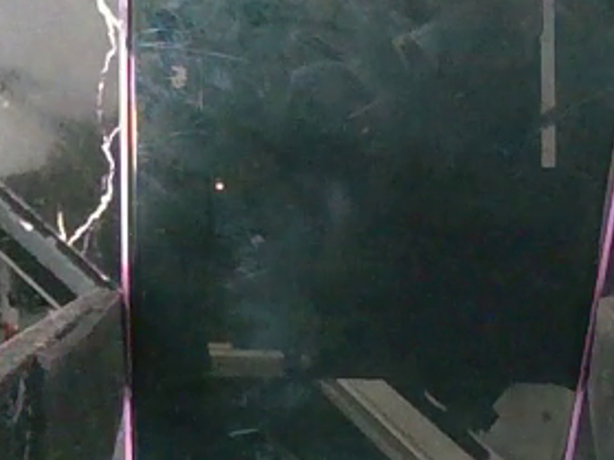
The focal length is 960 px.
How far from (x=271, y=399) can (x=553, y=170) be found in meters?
0.06

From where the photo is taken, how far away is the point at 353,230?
140mm

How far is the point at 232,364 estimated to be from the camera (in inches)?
5.85

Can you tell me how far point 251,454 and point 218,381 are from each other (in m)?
0.01

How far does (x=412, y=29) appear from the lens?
0.425 feet

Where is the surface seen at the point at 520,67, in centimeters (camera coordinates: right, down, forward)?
(3.0, -2.2, 12.9)

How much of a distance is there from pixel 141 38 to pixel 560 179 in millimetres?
62

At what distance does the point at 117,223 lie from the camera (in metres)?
0.32

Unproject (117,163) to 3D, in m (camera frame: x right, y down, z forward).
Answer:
(-0.059, -0.021, 0.312)

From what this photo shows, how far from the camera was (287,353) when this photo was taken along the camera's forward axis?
0.482 ft

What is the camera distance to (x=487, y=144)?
0.437ft

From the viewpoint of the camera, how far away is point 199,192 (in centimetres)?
14.1

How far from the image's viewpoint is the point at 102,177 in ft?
1.05

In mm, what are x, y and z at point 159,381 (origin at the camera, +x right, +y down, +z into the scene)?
(-22, 23, 151)

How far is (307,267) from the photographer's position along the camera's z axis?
0.14 m
